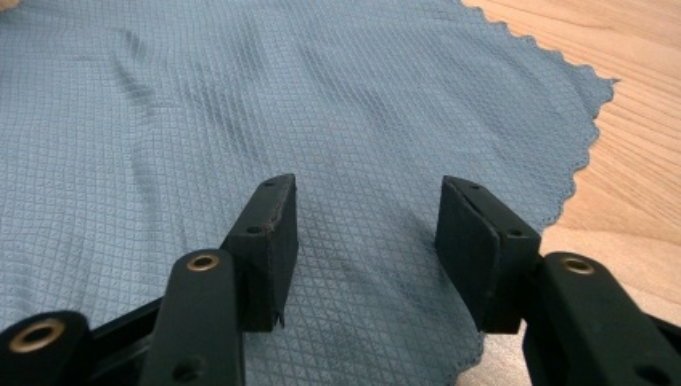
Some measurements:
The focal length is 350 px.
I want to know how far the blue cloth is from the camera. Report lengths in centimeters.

Estimated at 13.0 cm.

